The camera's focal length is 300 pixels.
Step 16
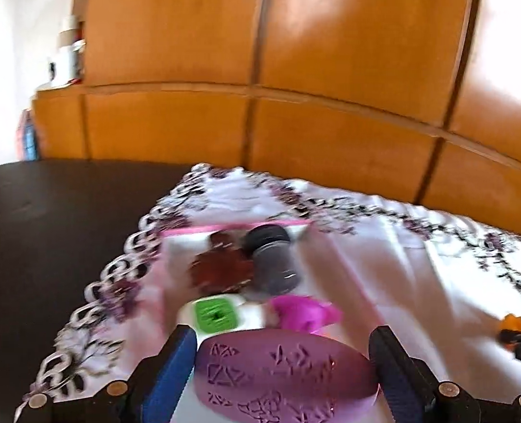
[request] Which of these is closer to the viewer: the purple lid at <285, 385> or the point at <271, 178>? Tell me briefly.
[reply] The purple lid at <285, 385> is nearer the lens.
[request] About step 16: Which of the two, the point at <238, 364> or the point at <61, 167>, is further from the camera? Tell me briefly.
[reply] The more distant is the point at <61, 167>.
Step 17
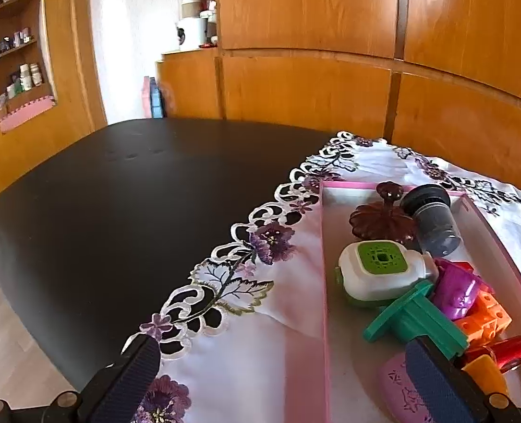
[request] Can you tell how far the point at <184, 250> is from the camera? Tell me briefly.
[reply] 287 mm or so.
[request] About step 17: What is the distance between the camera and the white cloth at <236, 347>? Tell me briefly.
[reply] Looks like 191 mm.
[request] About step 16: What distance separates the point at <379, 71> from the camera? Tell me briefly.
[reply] 461 mm, roughly.
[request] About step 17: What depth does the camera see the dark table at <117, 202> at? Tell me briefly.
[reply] It's 383 mm away.
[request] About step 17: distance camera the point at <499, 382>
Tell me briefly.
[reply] About 99 mm from the camera.
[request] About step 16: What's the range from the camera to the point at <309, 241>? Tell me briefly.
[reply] It's about 359 mm away.
